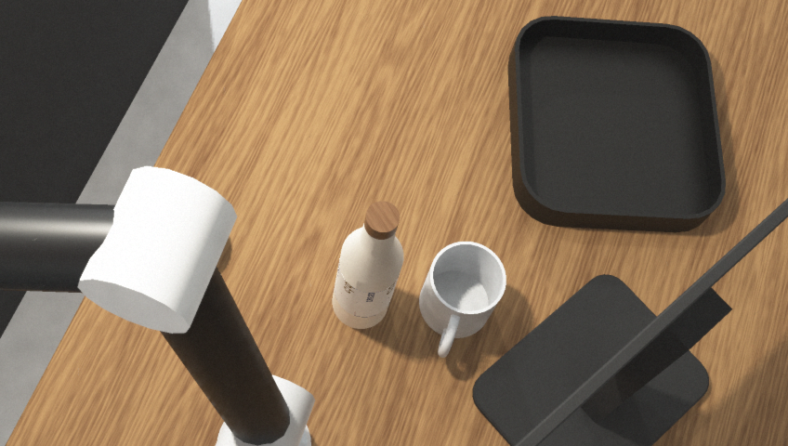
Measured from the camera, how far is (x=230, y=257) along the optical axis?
3.864 feet

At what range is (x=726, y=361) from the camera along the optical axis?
3.924 ft

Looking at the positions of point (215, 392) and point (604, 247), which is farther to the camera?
point (604, 247)

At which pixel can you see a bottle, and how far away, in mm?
(369, 268), 1021 mm

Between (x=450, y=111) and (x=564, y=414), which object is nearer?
(x=564, y=414)

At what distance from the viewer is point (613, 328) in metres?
1.185

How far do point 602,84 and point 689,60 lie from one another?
117 millimetres

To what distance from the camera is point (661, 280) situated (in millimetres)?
1225

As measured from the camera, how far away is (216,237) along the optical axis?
25.61 inches

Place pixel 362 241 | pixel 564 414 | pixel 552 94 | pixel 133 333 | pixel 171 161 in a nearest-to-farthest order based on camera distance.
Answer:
pixel 564 414 < pixel 362 241 < pixel 133 333 < pixel 171 161 < pixel 552 94

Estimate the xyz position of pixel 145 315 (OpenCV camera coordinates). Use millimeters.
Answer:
(-147, 55, 652)

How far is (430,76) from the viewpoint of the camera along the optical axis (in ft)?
4.245

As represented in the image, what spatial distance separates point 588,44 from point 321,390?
0.536m

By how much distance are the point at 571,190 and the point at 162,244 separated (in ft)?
2.337

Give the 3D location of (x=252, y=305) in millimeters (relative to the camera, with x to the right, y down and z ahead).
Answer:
(-149, 87, 1160)

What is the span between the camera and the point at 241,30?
1289mm

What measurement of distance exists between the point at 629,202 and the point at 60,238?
77.1 centimetres

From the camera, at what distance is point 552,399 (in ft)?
3.763
